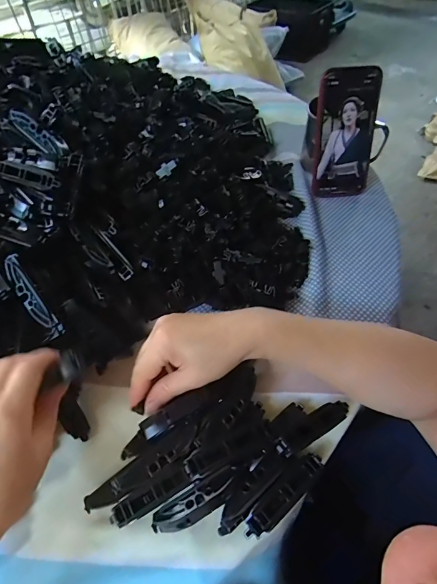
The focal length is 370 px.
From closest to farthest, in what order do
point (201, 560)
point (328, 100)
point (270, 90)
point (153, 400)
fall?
point (201, 560), point (153, 400), point (328, 100), point (270, 90)

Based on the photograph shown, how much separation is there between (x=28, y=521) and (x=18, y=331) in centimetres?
15.4

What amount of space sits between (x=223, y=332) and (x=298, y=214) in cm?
27.6

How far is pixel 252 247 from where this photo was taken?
0.434 m

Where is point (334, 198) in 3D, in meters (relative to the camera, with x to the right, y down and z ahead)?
(0.170, -0.136, 0.542)

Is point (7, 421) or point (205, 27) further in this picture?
point (205, 27)

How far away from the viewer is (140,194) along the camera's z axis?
1.406ft

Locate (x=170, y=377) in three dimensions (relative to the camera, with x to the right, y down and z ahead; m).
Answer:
(-0.040, 0.072, 0.316)

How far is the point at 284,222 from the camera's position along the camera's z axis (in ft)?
1.673

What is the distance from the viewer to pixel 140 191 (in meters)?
0.429

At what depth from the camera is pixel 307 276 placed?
1.442 feet

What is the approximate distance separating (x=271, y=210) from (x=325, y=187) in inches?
3.83

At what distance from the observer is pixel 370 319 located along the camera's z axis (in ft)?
1.325

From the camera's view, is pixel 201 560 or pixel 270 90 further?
pixel 270 90

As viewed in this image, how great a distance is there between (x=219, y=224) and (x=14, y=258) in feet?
0.678

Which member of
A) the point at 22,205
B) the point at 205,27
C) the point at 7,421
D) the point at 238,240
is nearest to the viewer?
the point at 7,421

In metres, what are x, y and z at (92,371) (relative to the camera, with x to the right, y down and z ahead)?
(-0.125, 0.079, 0.370)

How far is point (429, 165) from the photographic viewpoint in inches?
75.91

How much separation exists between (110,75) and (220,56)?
193.3cm

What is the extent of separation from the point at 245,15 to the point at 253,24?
4.31 inches

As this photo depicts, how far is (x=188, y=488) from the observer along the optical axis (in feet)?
0.959

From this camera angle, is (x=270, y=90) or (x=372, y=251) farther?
(x=270, y=90)

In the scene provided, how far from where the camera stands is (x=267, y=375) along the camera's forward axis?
0.365m
